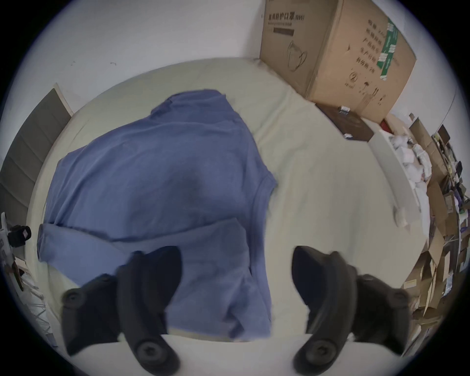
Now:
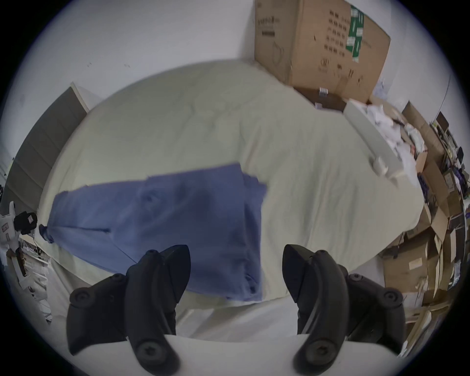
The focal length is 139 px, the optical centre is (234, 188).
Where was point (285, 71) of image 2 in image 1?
[305, 81]
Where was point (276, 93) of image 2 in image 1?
[299, 112]
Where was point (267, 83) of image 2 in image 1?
[286, 95]
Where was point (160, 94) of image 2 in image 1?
[147, 102]
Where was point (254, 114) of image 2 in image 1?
[281, 152]
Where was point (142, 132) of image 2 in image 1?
[121, 170]
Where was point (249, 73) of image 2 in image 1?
[260, 78]
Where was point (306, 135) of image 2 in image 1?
[342, 189]
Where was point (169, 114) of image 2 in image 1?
[157, 140]
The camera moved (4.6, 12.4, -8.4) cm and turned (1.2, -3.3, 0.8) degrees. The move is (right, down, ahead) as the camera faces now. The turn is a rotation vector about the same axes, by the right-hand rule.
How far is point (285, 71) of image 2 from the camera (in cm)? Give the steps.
Same point in image 1: (305, 81)
Lens distortion: too large to triangulate
Estimated depth ≈ 40.3 cm
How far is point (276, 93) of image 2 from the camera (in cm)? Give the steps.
Same point in image 1: (299, 112)
Lens distortion: too large to triangulate
Estimated depth ≈ 38.2 cm
